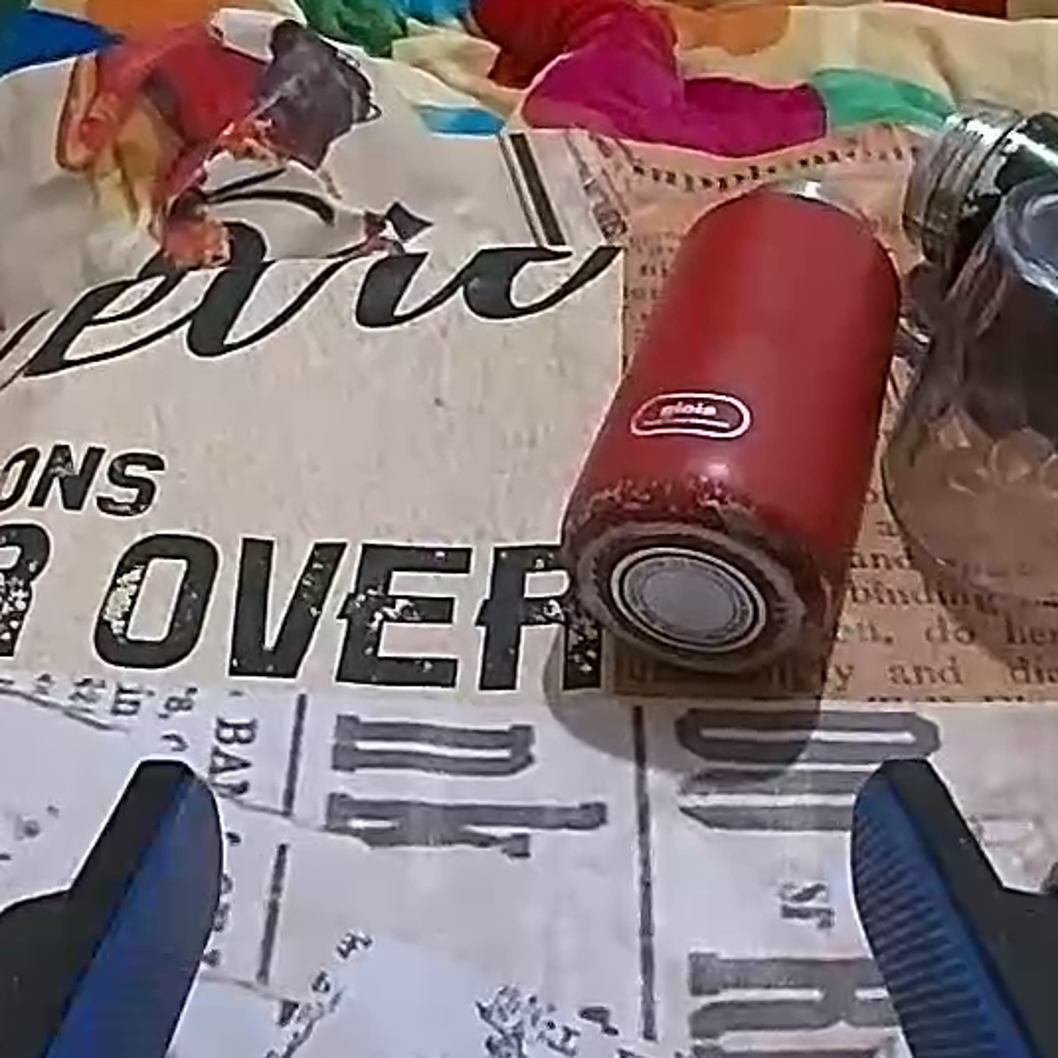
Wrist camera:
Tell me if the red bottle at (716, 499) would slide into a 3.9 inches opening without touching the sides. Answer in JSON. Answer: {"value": true}
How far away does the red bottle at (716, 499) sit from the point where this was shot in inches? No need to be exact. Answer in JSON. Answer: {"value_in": 9}
